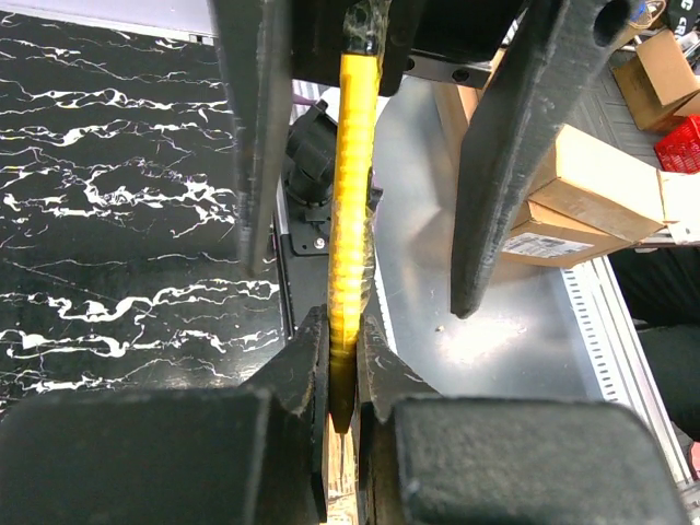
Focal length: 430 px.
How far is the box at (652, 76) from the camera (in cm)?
254.5
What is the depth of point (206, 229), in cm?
52.6
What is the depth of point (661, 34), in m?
2.398
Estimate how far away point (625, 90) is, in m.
2.610
